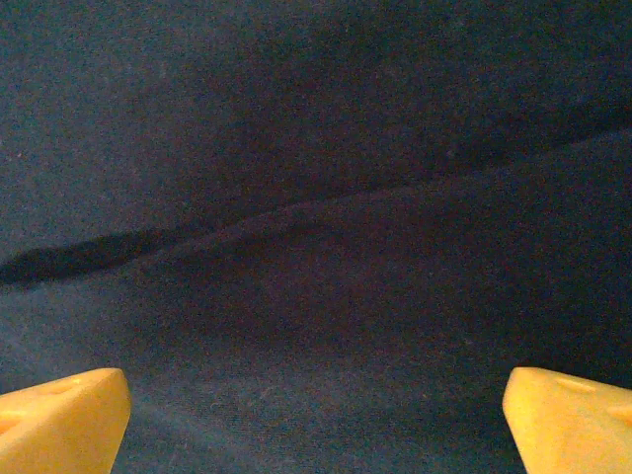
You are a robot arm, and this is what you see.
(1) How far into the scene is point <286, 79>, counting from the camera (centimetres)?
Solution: ~9 centimetres
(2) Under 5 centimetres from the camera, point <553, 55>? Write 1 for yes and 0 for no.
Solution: 0
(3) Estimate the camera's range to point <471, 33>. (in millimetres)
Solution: ~82 millimetres
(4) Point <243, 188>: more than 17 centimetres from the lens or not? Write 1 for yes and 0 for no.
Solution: 0
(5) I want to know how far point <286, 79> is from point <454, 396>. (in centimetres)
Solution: ~9 centimetres
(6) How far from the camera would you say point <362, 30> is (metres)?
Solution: ~0.09 metres
